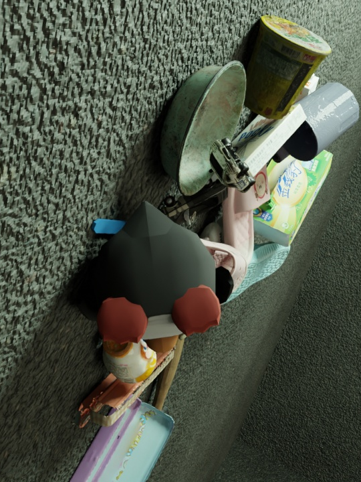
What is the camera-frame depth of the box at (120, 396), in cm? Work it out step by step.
Opposite edges: (174, 349), (100, 424)
Real size across the line of sight: about 14.5 cm
Size in pixels = sqrt((174 - 100)^2 + (424 - 349)^2) = 105 px
Focal length: about 610 px
Distance from the camera = focal length * real size / size in pixels = 610 * 14.5 / 105 = 84.2 cm
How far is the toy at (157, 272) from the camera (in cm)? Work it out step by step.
Opposite edges: (76, 297), (218, 298)
Real size across the line of sight: about 15.8 cm
Size in pixels = sqrt((218 - 76)^2 + (298 - 297)^2) = 142 px
Distance from the camera = focal length * real size / size in pixels = 610 * 15.8 / 142 = 67.9 cm
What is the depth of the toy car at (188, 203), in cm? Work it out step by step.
Opposite edges: (159, 209), (226, 187)
Real size across the line of sight: about 8.8 cm
Size in pixels = sqrt((226 - 159)^2 + (209 - 187)^2) = 71 px
Distance from the camera = focal length * real size / size in pixels = 610 * 8.8 / 71 = 75.6 cm
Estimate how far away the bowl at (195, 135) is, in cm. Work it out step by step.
Opposite edges: (242, 64), (179, 190)
Real size across the line of sight: about 15.8 cm
Size in pixels = sqrt((242 - 179)^2 + (190 - 64)^2) = 141 px
Distance from the camera = focal length * real size / size in pixels = 610 * 15.8 / 141 = 68.4 cm
